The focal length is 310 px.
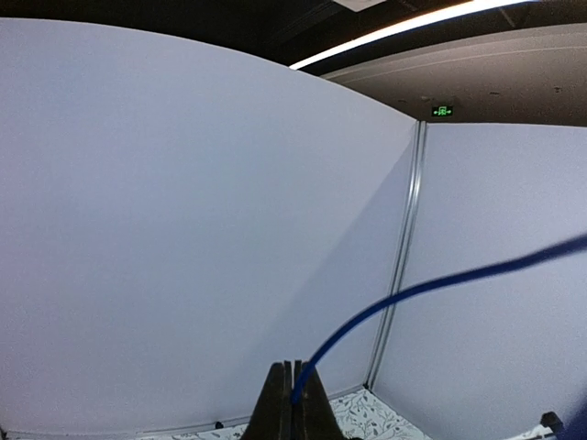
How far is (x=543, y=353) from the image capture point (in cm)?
54.6

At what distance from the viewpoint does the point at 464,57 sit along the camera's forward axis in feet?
7.08

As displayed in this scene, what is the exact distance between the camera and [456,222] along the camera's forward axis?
82.4 centimetres

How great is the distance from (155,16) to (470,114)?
12.639 feet

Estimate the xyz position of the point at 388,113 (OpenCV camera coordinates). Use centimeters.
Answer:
(28.6, -30.2, 85.5)

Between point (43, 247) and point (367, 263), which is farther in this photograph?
point (367, 263)

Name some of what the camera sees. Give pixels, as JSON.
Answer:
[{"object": "blue cable", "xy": [395, 299]}]

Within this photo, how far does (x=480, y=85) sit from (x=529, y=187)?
2509 millimetres

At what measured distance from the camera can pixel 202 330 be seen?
0.68m

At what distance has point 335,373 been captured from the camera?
928 mm

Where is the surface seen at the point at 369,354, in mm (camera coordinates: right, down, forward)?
(273, 483, 999)

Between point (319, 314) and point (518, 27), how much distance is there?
2.55m

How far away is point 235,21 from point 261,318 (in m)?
3.75

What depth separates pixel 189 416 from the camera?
68.8 cm

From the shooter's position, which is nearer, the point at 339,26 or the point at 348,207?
the point at 348,207

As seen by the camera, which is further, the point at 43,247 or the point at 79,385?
the point at 79,385

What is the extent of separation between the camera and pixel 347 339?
3.029ft

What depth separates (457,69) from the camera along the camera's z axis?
2386 mm
